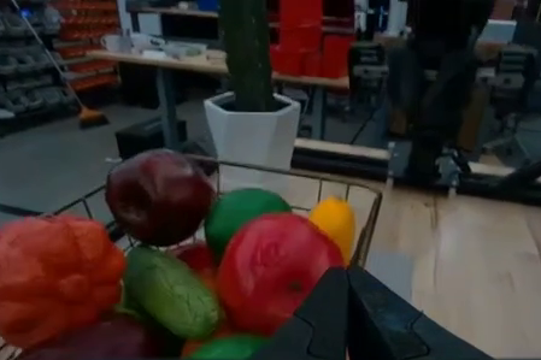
Does the produce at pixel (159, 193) appear somewhere other than right of the photo's centre? Answer: yes
In standard image coordinates, where y grows downward, which of the produce or the green fruit at pixel (164, 288) has the smaller y value? Answer: the produce
